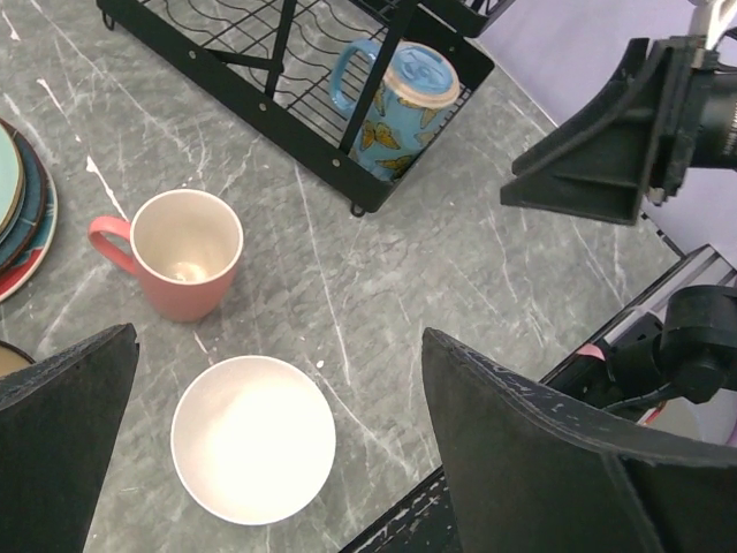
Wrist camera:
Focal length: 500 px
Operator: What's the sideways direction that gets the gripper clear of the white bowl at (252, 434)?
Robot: right
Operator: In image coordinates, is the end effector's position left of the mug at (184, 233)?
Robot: No
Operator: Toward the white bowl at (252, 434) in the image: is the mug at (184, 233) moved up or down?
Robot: down
